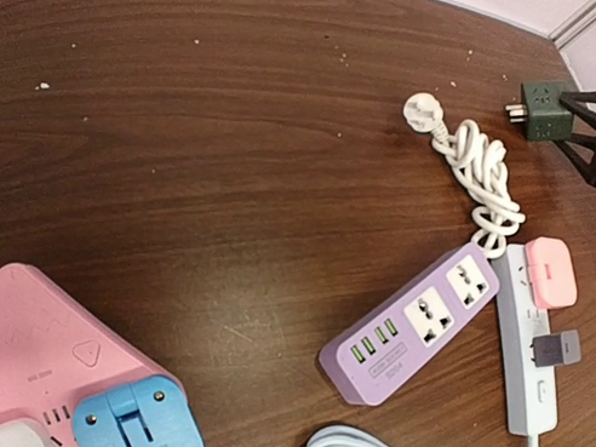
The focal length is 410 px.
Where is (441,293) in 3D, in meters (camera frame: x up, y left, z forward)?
(-0.051, -0.107, 0.288)

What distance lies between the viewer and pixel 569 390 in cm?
33.4

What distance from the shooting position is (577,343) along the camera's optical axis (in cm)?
27.8

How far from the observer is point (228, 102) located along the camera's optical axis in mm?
326

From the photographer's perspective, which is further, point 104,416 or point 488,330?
point 488,330

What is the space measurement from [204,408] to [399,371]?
0.432ft

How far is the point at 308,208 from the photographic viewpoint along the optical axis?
313mm

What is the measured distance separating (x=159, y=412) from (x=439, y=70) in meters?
0.432

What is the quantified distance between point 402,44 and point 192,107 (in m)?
0.256

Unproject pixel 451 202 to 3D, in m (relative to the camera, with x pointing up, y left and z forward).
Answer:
(0.021, -0.142, 0.362)

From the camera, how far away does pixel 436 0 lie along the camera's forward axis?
0.491 metres

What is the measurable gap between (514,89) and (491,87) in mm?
50

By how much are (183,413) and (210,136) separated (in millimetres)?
204

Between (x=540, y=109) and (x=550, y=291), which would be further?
(x=540, y=109)

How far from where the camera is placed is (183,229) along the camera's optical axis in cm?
27.8

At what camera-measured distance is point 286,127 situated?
0.334 meters

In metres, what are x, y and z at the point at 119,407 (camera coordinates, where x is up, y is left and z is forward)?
(-0.093, 0.094, 0.183)

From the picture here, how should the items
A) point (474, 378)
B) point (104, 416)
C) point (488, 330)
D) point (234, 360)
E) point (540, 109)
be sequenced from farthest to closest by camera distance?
point (540, 109) > point (488, 330) > point (474, 378) > point (234, 360) > point (104, 416)

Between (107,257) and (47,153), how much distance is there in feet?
0.318

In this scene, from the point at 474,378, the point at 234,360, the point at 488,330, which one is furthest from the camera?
the point at 488,330

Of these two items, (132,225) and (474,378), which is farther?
(474,378)

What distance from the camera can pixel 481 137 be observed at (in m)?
0.348

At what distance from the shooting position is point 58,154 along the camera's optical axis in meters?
0.268
